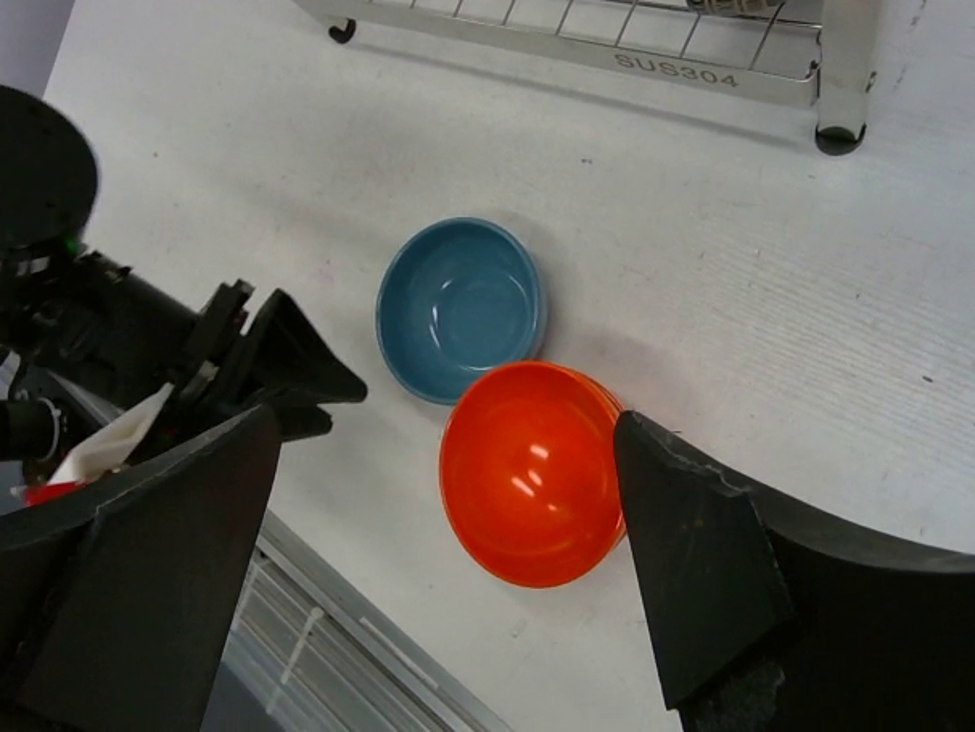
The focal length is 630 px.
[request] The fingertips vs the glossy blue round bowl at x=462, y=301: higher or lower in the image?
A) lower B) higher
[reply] A) lower
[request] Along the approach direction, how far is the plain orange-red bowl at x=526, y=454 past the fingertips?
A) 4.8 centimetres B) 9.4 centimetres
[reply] B) 9.4 centimetres
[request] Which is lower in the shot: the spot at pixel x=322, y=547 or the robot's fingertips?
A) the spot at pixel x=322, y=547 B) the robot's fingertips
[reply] A) the spot at pixel x=322, y=547
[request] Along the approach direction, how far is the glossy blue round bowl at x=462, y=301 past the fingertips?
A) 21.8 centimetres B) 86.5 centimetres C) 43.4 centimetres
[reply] A) 21.8 centimetres
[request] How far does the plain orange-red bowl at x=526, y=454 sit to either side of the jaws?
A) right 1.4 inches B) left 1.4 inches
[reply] A) right 1.4 inches
